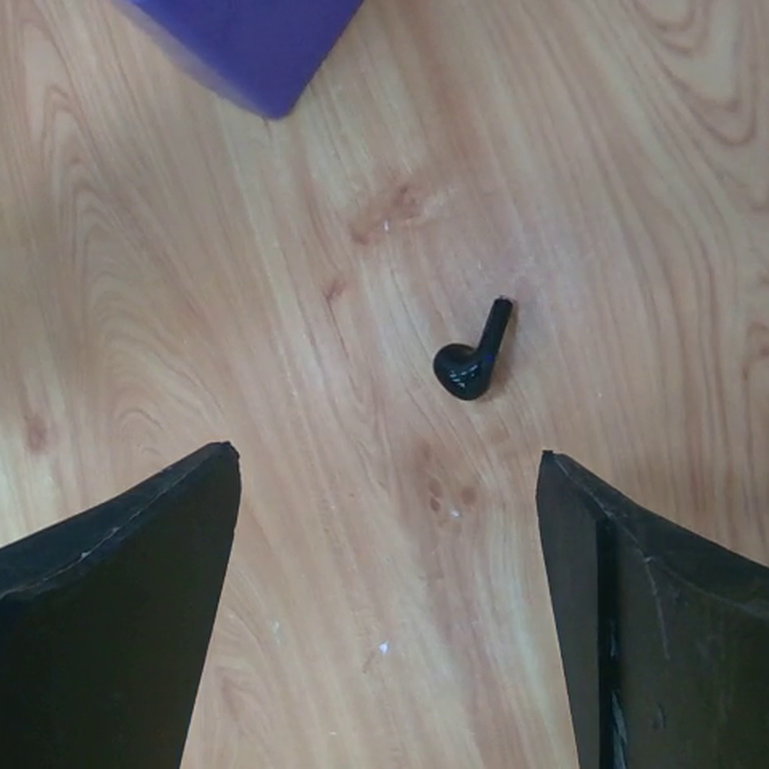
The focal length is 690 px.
the small black stemmed plastic earbud at <463, 364> distance from fingertips = 6.0 cm.
